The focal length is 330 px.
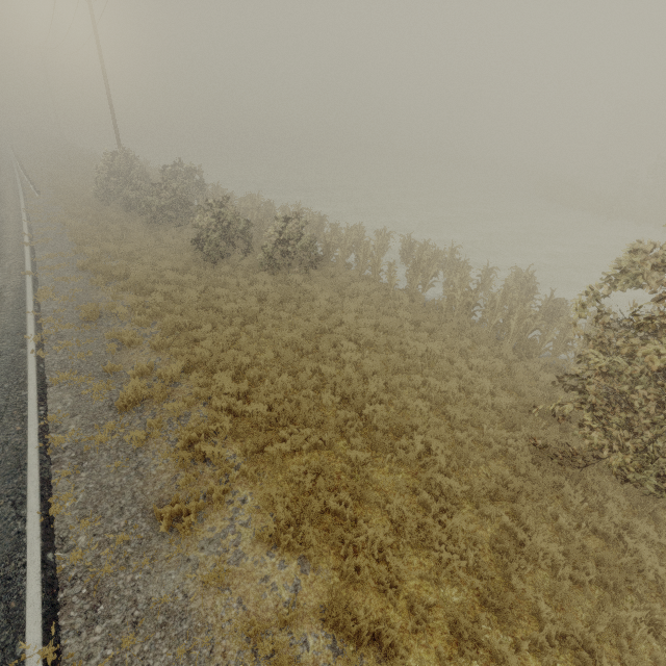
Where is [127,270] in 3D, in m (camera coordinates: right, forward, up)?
(-8.83, 14.31, 2.71)

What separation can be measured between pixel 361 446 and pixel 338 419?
0.85 m

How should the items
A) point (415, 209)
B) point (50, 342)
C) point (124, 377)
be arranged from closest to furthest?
point (124, 377)
point (50, 342)
point (415, 209)

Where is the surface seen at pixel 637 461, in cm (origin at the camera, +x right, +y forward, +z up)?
(515, 563, -217)

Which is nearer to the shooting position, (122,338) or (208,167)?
(122,338)

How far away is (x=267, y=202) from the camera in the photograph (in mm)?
23953

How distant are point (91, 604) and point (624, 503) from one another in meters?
10.2

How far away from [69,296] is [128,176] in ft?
47.4

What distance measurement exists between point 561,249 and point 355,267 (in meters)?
17.3

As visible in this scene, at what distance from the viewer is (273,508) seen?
21.0 ft

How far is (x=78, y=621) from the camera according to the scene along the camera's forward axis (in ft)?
15.9

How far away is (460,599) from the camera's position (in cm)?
535

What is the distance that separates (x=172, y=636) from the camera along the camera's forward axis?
4.80 metres

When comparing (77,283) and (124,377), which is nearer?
(124,377)

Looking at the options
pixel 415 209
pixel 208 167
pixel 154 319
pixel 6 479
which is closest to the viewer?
pixel 6 479

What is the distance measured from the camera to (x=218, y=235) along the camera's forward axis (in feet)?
50.7

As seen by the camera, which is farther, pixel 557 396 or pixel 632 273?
pixel 557 396

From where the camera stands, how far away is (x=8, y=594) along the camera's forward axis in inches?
195

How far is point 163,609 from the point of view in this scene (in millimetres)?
5055

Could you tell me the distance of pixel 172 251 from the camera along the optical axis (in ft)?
57.0

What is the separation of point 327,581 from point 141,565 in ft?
10.2

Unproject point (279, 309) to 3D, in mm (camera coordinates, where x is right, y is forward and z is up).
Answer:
(-2105, 13078, 920)
